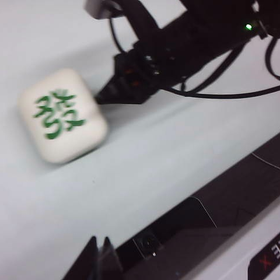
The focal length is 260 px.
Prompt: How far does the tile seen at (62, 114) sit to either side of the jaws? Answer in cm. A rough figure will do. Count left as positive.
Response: 7

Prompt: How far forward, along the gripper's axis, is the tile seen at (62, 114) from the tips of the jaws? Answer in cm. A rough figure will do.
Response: 22

